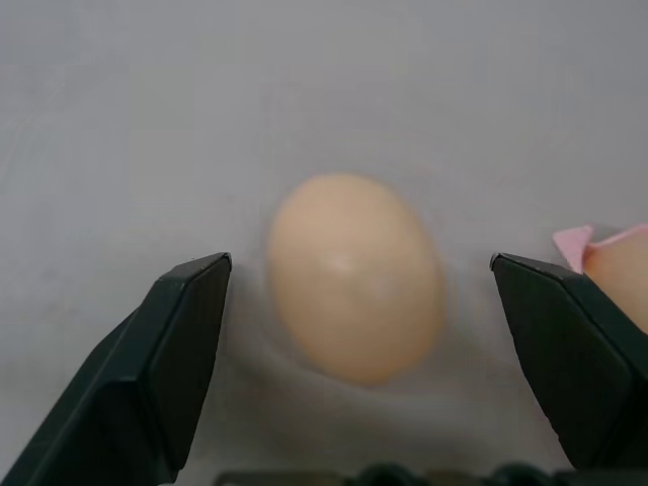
Prompt: Estimate the camera's range to the surface at (29, 268).
(1) 9.7 centimetres (2) 5.9 centimetres
Response: 1

Prompt: What's the range from the camera to the surface at (34, 167)?
(1) 18.1 centimetres (2) 11.1 centimetres
Response: 2

Prompt: Estimate how far from the lens the surface at (245, 187) is.
(1) 99.3 centimetres (2) 48.4 centimetres (3) 23.6 centimetres (4) 11.5 centimetres
Response: 4

Prompt: How far does the surface at (106, 204) sit from the surface at (419, 235)?
(1) 5.3 centimetres (2) 8.4 centimetres
Response: 2

Prompt: what depth is the surface at (106, 204) at
(1) 23.8 centimetres (2) 10.9 centimetres
Response: 2

Prompt: Is the surface at (419, 235) in excess of 7 centimetres from the lens?
(1) No (2) Yes
Response: 2

